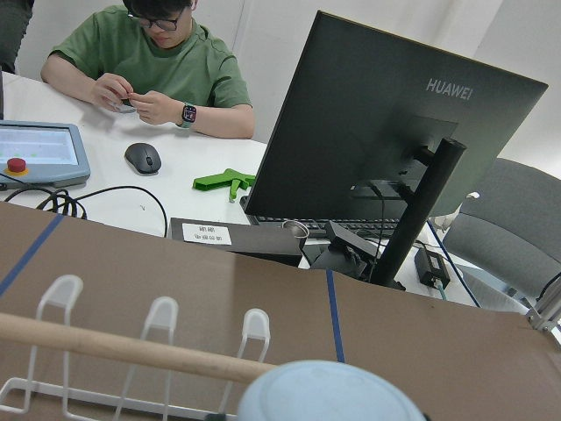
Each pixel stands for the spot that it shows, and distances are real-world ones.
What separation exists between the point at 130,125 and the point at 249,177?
0.361m

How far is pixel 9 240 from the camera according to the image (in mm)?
498

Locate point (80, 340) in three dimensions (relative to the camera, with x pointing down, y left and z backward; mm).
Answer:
(75, 116, -232)

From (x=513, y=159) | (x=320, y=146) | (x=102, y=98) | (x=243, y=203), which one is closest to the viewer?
(x=320, y=146)

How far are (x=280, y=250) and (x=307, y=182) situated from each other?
0.456 ft

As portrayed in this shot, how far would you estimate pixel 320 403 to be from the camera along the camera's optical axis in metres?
0.142

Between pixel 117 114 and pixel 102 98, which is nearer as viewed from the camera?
pixel 102 98

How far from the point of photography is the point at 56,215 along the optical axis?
1.839 feet

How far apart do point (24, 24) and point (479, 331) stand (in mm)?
1666

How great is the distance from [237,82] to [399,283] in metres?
0.788

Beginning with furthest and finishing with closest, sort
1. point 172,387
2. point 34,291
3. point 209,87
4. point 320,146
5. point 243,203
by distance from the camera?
point 209,87, point 243,203, point 320,146, point 34,291, point 172,387

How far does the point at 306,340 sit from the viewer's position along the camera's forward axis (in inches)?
20.14

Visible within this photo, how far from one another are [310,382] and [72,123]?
1033mm

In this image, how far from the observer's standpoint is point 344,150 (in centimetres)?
62.7

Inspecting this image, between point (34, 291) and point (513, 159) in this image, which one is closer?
point (34, 291)

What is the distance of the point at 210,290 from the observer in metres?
0.533

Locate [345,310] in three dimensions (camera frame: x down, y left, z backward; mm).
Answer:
(144, -92, -579)

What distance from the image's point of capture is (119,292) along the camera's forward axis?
0.485 m

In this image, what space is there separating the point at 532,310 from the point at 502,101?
366 millimetres

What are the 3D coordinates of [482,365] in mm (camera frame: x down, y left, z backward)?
(221, -284, -572)

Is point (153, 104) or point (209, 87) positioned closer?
point (153, 104)

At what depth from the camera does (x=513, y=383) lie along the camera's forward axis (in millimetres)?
561

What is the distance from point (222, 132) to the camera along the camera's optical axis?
1.183m
